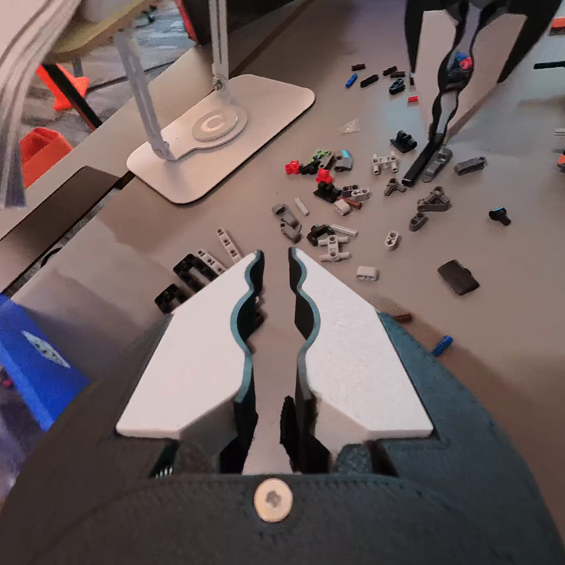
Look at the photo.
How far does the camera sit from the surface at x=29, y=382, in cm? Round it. roughly 14 centimetres
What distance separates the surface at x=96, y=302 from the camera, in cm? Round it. roughly 30 centimetres
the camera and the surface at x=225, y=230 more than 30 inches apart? no
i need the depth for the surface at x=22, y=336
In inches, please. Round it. roughly 9 inches
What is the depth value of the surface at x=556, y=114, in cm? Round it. roughly 28 centimetres
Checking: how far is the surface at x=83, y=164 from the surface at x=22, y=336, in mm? roughly 329 millimetres
